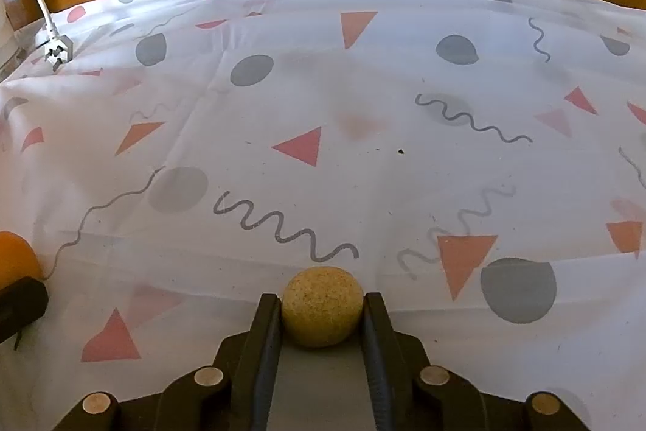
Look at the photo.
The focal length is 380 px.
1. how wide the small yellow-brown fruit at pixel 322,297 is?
About 24 millimeters.
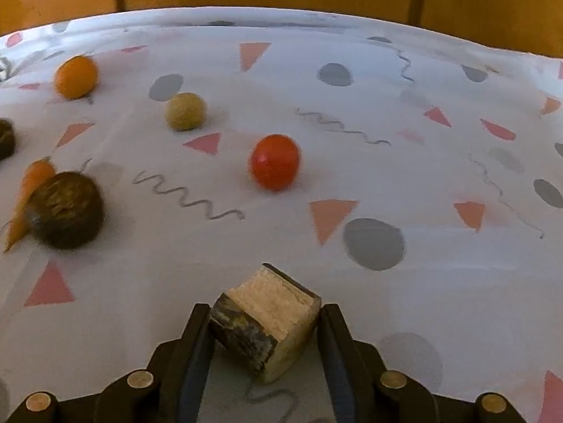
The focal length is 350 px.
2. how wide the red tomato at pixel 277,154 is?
About 24 millimeters.
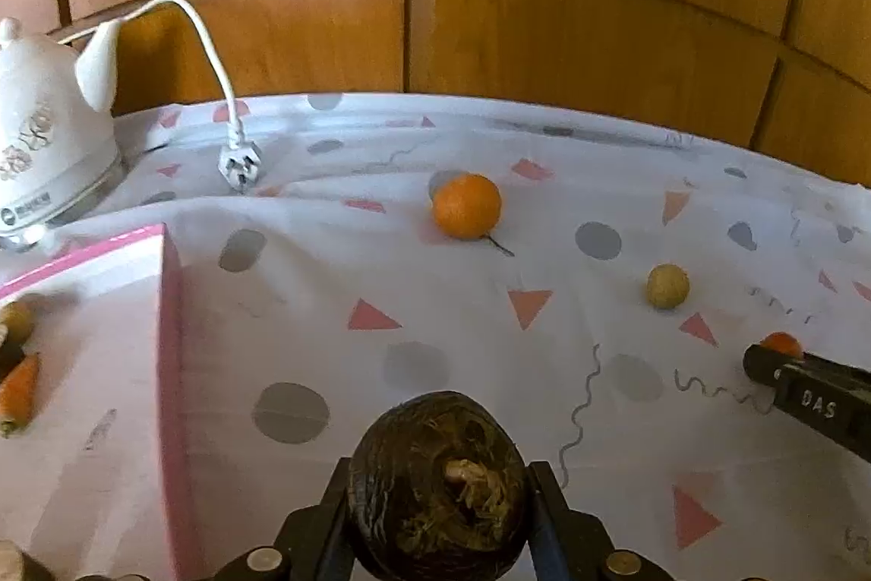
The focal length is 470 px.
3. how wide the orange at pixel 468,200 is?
About 40 millimeters.
